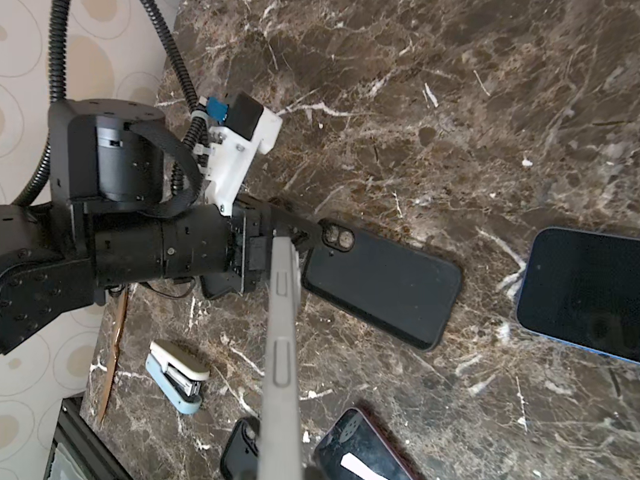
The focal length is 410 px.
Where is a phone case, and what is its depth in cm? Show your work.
Location: (380, 289)
Endpoints: (366, 321), (395, 241)
Size in pixels = √((395 − 366)² + (321 − 241)²) = 85 px
Actual size ≈ 7.3 cm
Distance = focal length × actual size / size in pixels = 410 × 7.3 / 85 = 35.2 cm
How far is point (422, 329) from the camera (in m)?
0.339
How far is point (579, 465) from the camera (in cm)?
26.4
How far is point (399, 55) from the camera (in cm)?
39.0
